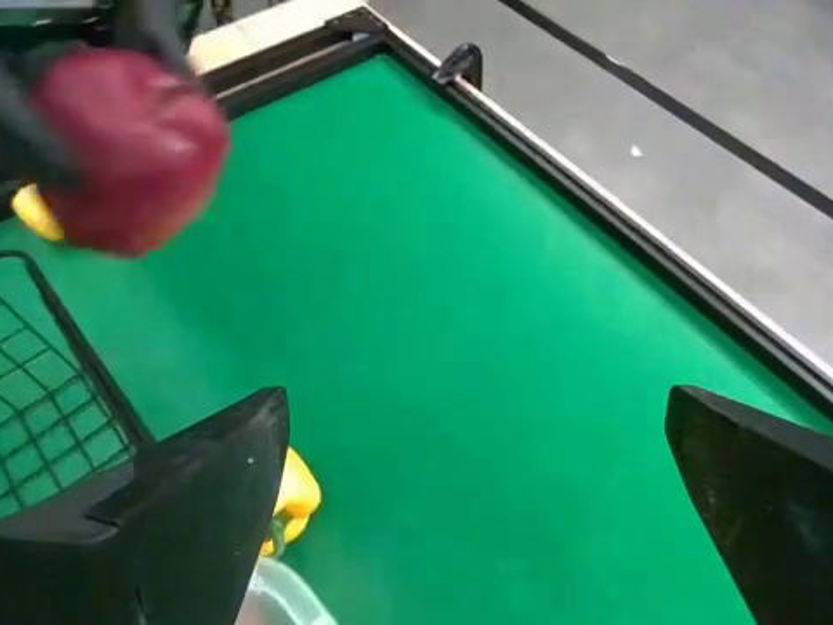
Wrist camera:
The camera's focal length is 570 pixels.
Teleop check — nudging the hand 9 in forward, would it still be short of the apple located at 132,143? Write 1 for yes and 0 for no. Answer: 0
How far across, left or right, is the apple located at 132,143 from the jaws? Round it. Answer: Left by 4 in.
